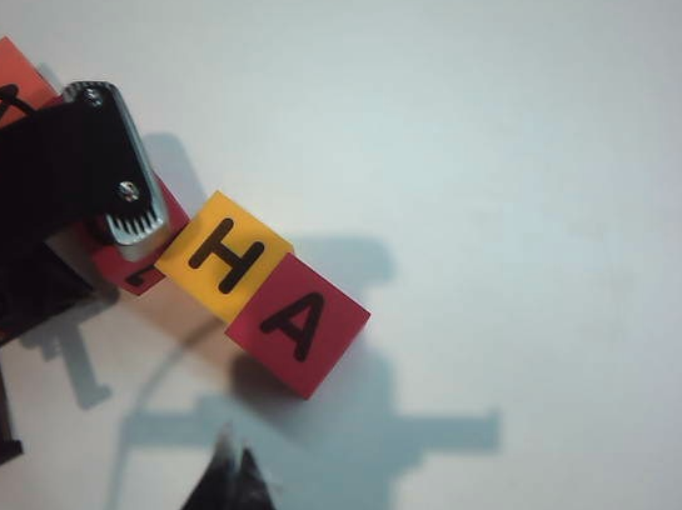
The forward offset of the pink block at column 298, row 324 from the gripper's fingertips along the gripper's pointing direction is 147 mm.
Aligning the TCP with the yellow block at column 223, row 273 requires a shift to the left.
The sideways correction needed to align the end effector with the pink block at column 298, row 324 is 10 mm to the right.
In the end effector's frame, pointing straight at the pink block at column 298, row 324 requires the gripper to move down.
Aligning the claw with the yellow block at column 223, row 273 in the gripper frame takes 27 mm to the left and 77 mm down.
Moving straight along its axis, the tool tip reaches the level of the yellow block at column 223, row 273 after 166 mm.
